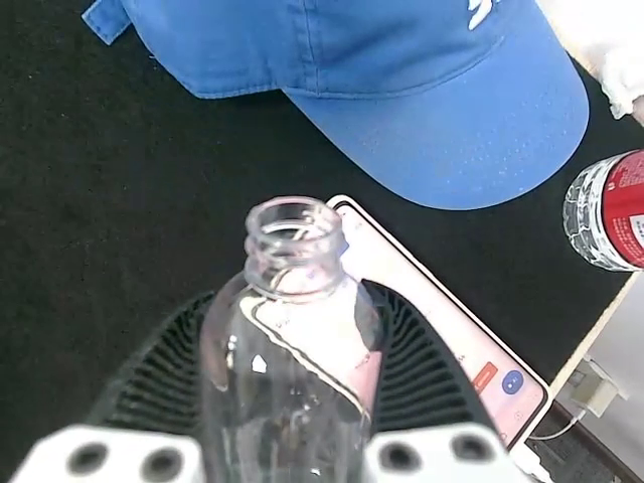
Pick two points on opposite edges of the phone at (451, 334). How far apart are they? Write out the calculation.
True size ≈ 16.0 cm
Edges: (329, 200), (535, 425)
Size in the image = √((535 - 329)² + (425 - 200)²) = 305 px
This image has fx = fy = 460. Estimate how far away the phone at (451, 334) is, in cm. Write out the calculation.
Depth = focal length × true size / size in the image = 460 × 16.0 / 305 = 24.1 cm
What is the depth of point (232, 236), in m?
0.23
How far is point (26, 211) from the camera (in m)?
0.22
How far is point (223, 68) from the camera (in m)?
0.21
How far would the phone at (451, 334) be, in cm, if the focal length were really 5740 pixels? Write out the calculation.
Depth = focal length × true size / size in the image = 5740 × 16.0 / 305 = 301.1 cm
